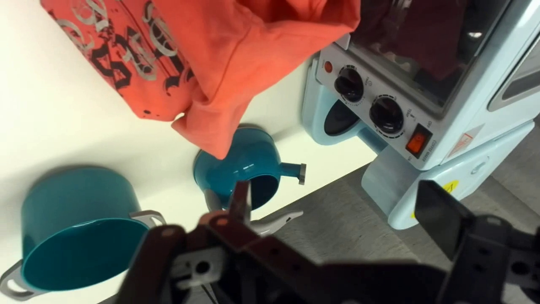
Distance of the teal kettle at 238,148 from the lens in cm? Just the number.
=> 40.0
quick q: the point at 416,23 farther from cam than the point at 269,25? (Y/N)
=> Y
Which sits closer to the camera, the point at 409,242 or the cloth at 236,50, in this frame?
=> cloth at 236,50
